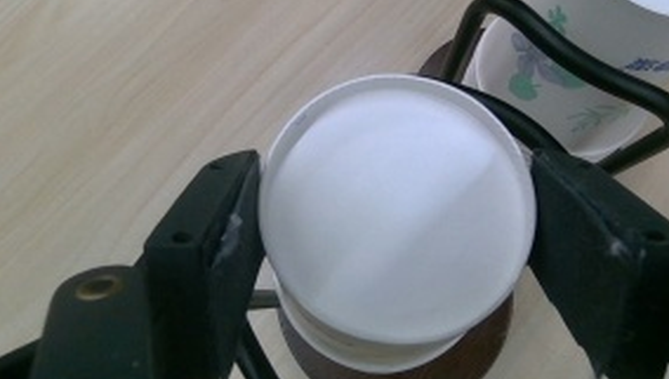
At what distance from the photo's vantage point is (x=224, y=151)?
26.5 cm

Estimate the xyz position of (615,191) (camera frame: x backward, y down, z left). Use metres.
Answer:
(-0.082, 0.000, -0.046)

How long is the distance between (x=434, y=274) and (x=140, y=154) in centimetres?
21.5

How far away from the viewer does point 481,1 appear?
142mm

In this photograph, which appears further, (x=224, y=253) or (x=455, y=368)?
(x=455, y=368)

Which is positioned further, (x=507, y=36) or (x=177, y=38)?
(x=177, y=38)

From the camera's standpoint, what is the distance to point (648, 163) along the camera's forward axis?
0.843 feet

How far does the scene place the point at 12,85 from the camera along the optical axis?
10.94 inches

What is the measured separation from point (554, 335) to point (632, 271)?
18.9cm

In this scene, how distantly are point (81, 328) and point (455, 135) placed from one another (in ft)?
0.223

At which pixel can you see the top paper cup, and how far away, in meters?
(396, 210), 0.092 meters

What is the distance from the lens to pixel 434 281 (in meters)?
0.088

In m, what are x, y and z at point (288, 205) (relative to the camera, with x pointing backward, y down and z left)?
(-0.093, 0.003, 0.008)

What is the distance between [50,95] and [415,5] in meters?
0.207

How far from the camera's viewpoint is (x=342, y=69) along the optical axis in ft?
0.901

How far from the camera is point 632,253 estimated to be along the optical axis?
6.9 cm

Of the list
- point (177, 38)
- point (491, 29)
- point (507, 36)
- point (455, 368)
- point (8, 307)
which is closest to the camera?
point (507, 36)

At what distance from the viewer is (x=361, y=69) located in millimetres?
274
